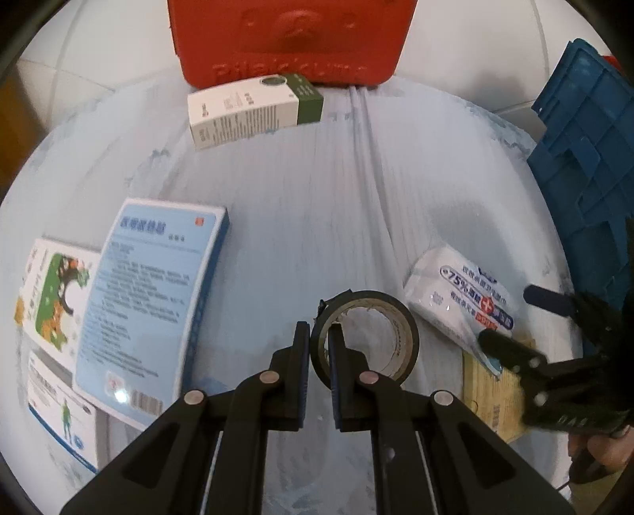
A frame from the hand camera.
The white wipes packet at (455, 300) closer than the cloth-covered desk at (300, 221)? yep
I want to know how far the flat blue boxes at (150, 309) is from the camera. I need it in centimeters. 12.7
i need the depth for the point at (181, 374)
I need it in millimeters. 118
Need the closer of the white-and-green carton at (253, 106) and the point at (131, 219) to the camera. point at (131, 219)
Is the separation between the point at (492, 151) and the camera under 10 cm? nope
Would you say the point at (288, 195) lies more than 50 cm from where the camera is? nope
